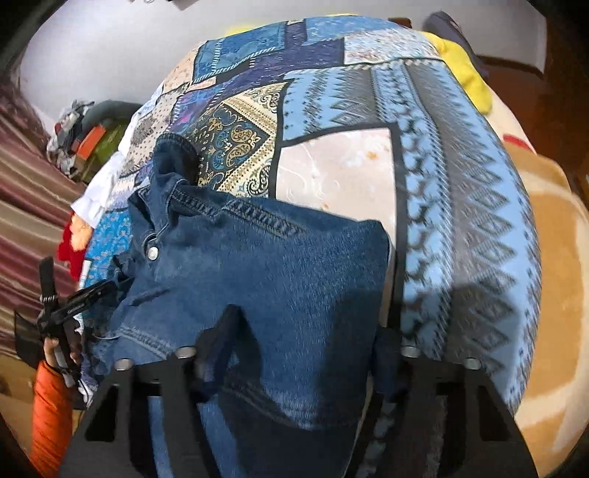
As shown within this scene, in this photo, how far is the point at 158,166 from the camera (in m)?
0.178

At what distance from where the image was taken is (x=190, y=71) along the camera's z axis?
0.414m

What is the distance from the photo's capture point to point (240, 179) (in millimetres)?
188

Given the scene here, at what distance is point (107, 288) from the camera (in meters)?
0.277

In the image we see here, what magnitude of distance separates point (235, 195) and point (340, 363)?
156 millimetres

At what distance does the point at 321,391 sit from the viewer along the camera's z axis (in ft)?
0.275

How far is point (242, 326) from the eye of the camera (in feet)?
0.365

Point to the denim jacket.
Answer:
(265,279)

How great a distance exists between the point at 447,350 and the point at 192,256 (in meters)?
0.202

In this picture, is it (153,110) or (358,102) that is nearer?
(358,102)

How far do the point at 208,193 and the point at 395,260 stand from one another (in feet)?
0.516

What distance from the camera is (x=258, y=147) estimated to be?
7.43 inches

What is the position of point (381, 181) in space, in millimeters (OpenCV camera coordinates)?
(53, -41, 130)

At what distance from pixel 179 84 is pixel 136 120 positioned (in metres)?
0.259

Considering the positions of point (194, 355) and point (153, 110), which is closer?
point (194, 355)

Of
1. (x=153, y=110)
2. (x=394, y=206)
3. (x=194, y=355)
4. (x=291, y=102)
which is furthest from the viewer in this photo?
(x=153, y=110)

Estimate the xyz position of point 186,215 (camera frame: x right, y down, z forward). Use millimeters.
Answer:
(-100, -30, 188)

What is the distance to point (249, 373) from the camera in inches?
4.00
